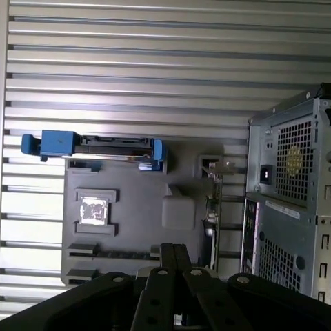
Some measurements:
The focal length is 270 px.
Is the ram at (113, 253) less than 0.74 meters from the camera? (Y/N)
Y

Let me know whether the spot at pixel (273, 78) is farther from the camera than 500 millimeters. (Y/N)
N

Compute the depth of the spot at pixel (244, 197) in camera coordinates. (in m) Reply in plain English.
From where the picture was taken, the spot at pixel (244, 197) is about 0.382 meters away.

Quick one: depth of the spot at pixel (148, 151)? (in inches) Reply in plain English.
From the lens, the spot at pixel (148, 151) is about 8.8 inches away.

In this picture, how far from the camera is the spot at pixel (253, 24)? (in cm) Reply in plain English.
The z-distance from the camera to the spot at pixel (253, 24) is 38.0 centimeters.

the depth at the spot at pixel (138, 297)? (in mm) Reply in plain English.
In camera coordinates, the spot at pixel (138, 297) has a depth of 104 millimeters.

